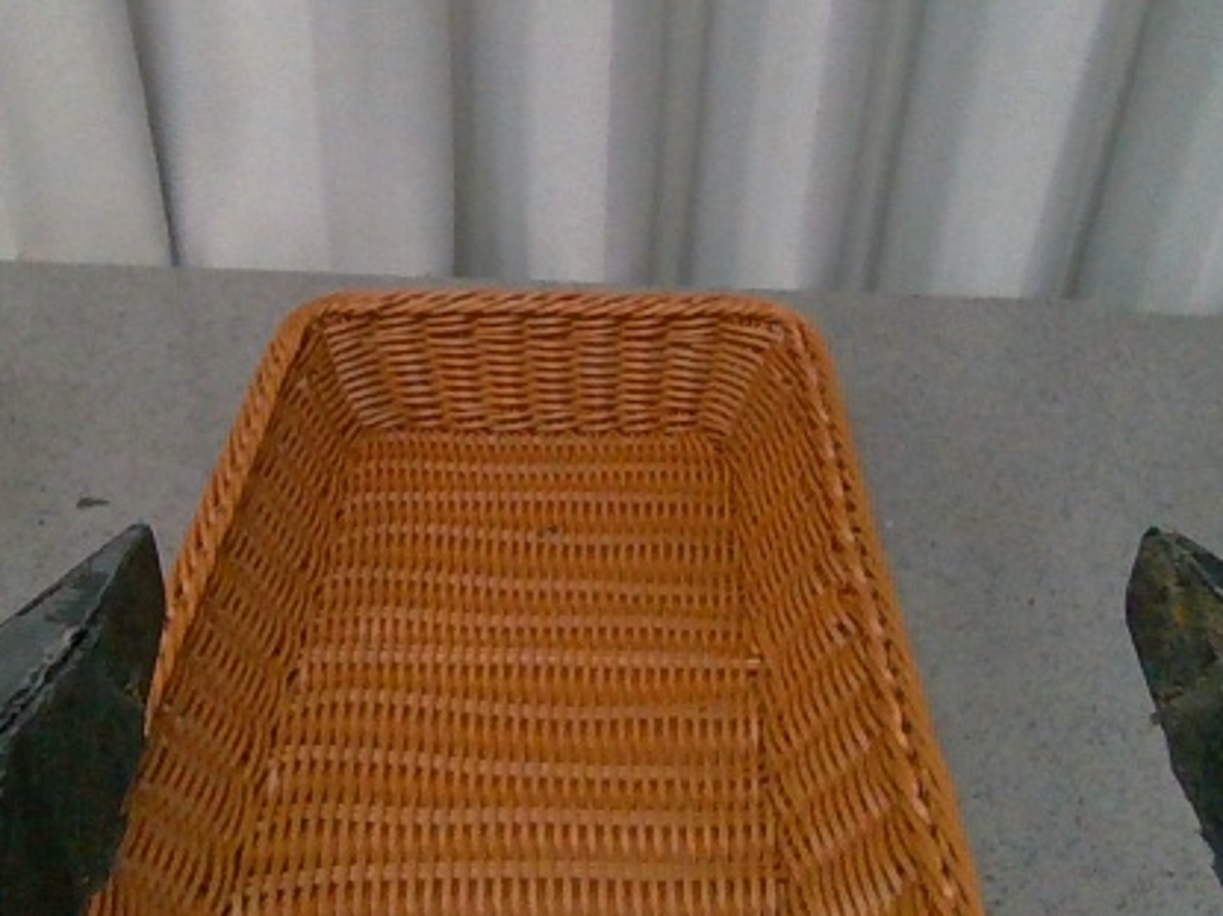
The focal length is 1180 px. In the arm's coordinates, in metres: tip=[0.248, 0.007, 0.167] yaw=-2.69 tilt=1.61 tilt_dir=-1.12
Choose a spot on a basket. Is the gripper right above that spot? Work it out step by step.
Basket: at (526, 690)
Going straight down, the gripper lands: below the picture
Offset right in the picture ≈ -0.013 m
Offset up in the picture ≈ 0.230 m
Picture right, in the arm's axes = (cos(yaw), sin(yaw)) = (cos(-2.69), sin(-2.69)) = (-0.900, -0.436)
Picture up, in the arm's axes = (-sin(yaw), cos(yaw)) = (0.436, -0.900)
Move = offset right × picture right + offset up × picture up = -0.013 × (-0.900, -0.436) + 0.230 × (0.436, -0.900) = (0.112, -0.201) m
Goal = tip + move = (0.248, 0.007) + (0.112, -0.201) = (0.360, -0.194) m
Length of the move = √(0.112² + (-0.201)²) = 0.230 m
Lined up (within 0.02 m)? 0.230 ≥ 0.02, so no
